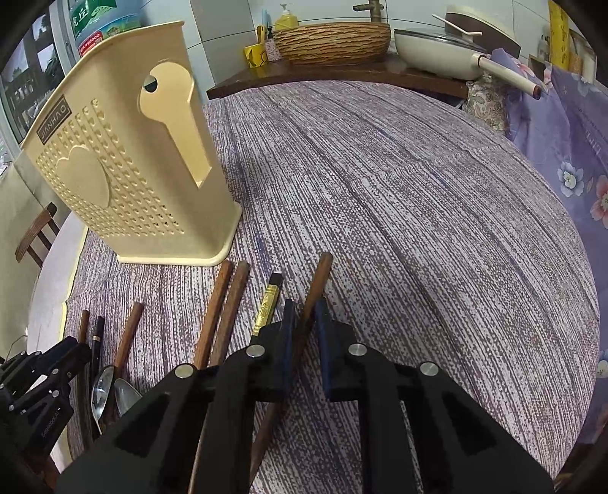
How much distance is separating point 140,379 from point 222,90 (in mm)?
781

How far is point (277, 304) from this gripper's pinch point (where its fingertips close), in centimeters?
1.8

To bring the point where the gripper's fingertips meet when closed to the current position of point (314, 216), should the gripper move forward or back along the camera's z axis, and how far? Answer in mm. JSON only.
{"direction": "forward", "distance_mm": 44}

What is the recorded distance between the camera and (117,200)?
109mm

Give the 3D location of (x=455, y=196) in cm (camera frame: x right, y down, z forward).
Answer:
(13.1, -4.3, 16.7)

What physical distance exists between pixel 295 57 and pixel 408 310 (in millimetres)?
732

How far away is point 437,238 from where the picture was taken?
0.146m

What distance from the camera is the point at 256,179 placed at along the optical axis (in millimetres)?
213

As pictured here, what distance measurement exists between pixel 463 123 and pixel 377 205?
0.246 m

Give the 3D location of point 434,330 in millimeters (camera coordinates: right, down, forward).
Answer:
(74, 47, 110)

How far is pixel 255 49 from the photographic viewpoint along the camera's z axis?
2.230 feet

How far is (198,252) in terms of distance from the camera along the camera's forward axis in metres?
0.152

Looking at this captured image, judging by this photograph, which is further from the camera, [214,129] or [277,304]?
[214,129]

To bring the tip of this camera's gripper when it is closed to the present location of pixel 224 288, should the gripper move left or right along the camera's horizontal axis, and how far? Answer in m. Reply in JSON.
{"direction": "left", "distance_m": 0.052}

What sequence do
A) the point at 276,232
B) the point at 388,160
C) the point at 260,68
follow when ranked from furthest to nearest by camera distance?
the point at 260,68 → the point at 388,160 → the point at 276,232

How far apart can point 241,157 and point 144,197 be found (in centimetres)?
15.4

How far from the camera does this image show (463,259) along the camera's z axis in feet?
0.434

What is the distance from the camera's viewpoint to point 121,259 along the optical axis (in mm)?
175

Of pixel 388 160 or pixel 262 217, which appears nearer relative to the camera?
pixel 262 217

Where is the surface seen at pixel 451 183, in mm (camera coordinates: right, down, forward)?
(134, -57, 177)

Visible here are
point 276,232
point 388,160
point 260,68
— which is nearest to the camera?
point 276,232

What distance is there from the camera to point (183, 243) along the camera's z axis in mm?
144

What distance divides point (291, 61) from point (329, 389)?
2.620 ft

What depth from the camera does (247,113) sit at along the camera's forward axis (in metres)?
0.333

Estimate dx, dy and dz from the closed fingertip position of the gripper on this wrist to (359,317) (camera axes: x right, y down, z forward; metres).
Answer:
(0.030, 0.003, -0.006)

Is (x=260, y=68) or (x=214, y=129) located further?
(x=260, y=68)

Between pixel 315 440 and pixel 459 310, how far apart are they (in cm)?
10.8
